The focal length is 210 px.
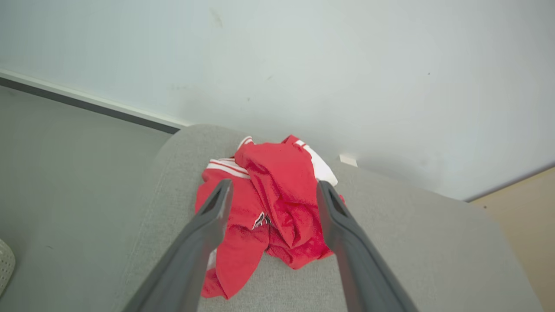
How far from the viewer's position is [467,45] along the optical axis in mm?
386

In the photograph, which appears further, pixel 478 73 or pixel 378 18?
pixel 478 73

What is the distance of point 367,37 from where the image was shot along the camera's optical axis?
40.6 cm

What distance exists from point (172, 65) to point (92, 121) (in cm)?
34.9

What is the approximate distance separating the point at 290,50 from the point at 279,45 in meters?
0.03

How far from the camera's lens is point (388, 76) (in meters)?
0.46

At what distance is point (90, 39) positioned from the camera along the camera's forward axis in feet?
1.47

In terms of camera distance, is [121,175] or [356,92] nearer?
[356,92]

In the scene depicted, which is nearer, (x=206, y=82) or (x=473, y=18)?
(x=473, y=18)

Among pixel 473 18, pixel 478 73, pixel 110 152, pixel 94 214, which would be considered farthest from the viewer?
pixel 110 152

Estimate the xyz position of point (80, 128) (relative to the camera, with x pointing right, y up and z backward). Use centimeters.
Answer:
(-56.9, 12.8, -59.6)

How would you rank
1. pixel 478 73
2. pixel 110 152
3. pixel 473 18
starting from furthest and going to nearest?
pixel 110 152 → pixel 478 73 → pixel 473 18

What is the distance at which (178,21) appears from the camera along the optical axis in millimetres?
413

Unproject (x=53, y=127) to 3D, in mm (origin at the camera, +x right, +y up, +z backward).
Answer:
(-632, 128, -572)

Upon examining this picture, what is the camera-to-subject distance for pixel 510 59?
1.290ft

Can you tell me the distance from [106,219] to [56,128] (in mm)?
317

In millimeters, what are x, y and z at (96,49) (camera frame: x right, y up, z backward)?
(-412, 282, -465)

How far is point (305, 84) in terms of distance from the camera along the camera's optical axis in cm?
50.1

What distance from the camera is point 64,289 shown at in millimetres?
417

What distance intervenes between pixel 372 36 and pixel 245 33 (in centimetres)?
24.8

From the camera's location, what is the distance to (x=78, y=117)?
0.61 m

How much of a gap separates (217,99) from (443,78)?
529 mm

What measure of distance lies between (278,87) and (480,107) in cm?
48.3
